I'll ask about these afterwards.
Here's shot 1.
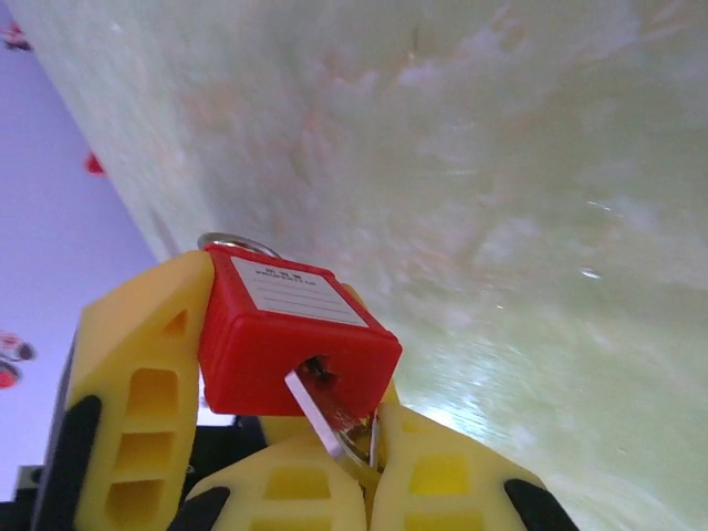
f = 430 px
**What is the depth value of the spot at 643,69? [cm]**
8 centimeters

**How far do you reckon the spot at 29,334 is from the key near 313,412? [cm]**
66 centimeters

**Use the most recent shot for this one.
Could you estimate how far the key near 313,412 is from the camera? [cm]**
8 centimeters

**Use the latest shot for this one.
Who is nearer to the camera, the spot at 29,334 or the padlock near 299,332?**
the padlock near 299,332

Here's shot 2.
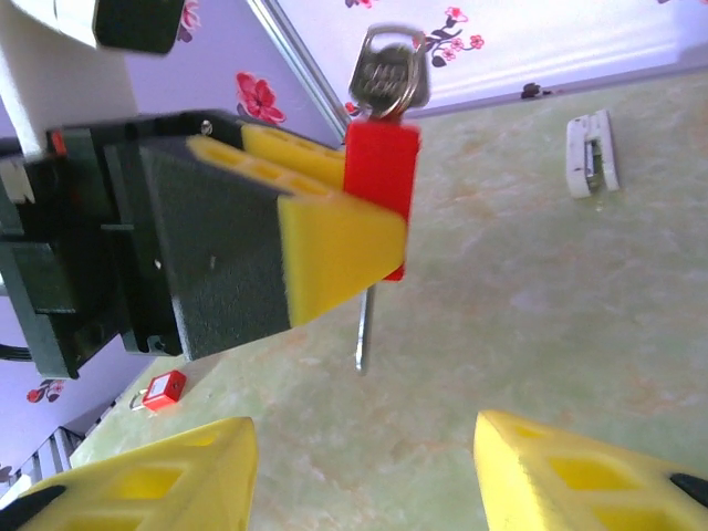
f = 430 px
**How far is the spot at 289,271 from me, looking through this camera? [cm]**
11 centimeters

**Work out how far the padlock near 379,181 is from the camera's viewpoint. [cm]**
12 centimeters

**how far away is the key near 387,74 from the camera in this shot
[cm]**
12 centimeters

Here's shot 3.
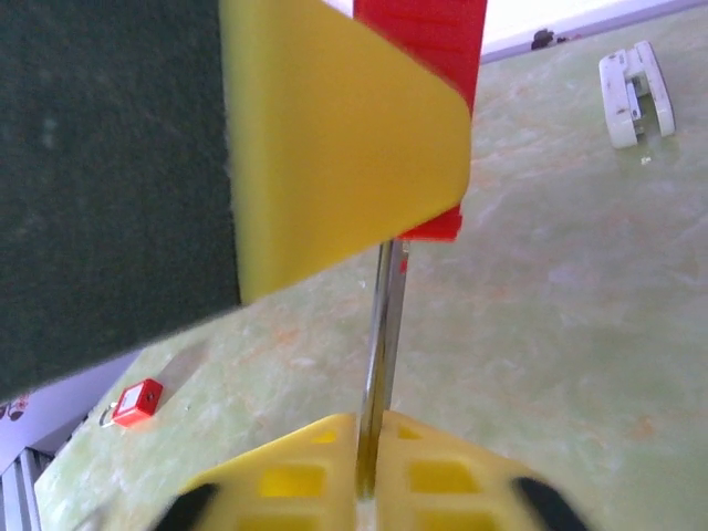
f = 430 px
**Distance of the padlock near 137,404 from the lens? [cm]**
45 centimeters

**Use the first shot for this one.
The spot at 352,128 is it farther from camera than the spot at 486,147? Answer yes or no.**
yes

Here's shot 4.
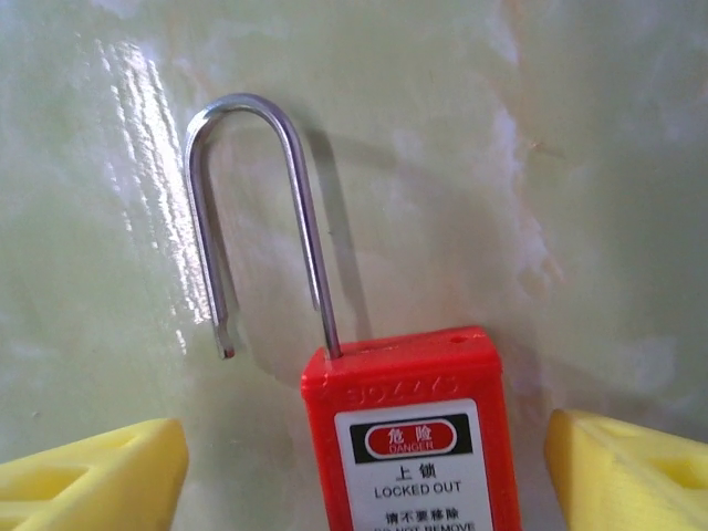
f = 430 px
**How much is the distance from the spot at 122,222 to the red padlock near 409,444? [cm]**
8 centimeters

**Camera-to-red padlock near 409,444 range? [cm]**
8 centimeters

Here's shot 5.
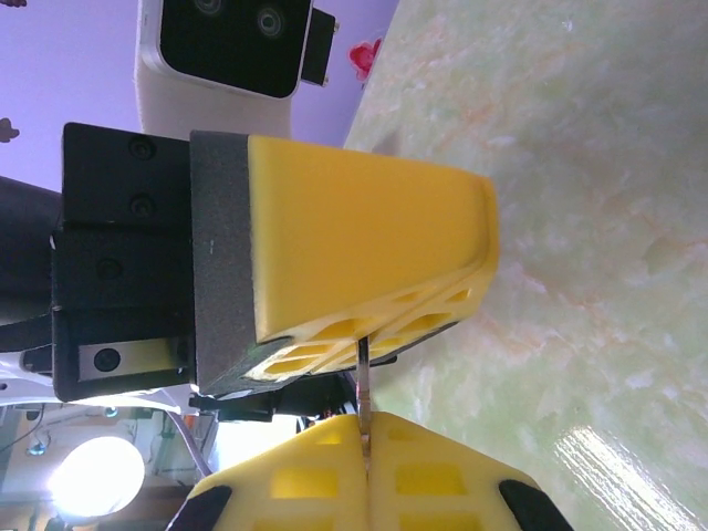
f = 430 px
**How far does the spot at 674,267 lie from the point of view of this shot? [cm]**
21 centimeters

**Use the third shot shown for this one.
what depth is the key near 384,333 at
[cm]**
9 centimeters

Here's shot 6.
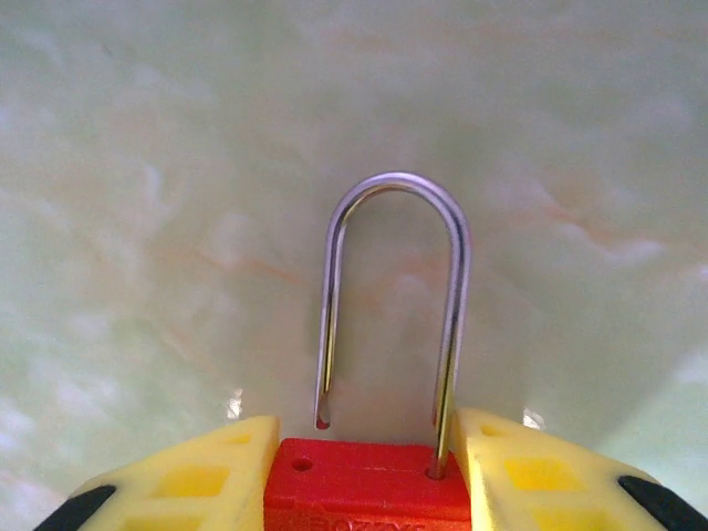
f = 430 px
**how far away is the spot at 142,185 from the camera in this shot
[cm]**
9 centimeters

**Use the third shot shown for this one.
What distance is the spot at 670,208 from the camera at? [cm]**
27 centimeters

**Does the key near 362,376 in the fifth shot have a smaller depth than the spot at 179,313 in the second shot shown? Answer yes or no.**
yes

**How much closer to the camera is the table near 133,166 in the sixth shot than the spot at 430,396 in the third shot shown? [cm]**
19 centimeters

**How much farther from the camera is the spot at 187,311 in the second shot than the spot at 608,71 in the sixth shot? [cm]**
3 centimeters

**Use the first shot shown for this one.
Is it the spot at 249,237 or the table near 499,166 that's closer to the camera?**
the table near 499,166

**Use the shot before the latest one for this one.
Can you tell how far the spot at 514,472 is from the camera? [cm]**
7 centimeters

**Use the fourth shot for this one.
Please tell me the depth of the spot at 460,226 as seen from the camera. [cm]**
10 centimeters

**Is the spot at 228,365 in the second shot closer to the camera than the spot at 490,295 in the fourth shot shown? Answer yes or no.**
no

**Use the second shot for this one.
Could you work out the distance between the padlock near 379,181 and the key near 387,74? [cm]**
3 centimeters

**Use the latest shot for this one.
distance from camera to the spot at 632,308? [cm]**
9 centimeters

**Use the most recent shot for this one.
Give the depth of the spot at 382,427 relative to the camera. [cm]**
10 centimeters

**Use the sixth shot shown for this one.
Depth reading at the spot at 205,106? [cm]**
9 centimeters

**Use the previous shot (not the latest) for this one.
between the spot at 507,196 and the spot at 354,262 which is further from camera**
the spot at 507,196

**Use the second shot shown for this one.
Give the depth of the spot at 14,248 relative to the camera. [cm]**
10 centimeters

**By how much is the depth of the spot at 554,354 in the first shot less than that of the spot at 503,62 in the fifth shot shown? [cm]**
21 centimeters

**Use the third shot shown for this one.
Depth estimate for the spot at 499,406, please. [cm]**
25 centimeters

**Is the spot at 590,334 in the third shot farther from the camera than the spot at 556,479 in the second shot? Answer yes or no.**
yes

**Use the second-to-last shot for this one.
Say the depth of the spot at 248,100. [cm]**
13 centimeters

